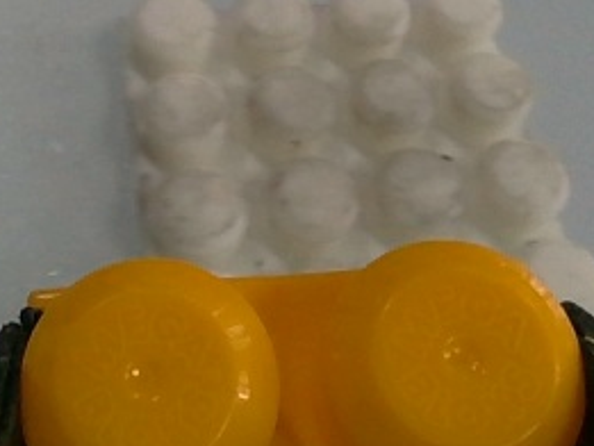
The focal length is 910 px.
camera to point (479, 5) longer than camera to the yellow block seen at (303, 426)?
yes
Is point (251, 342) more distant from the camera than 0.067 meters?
yes
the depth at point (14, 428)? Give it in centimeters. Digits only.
8.2
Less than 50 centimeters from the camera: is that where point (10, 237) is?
yes
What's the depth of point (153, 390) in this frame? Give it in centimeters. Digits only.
8.8
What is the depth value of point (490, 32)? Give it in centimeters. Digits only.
30.0
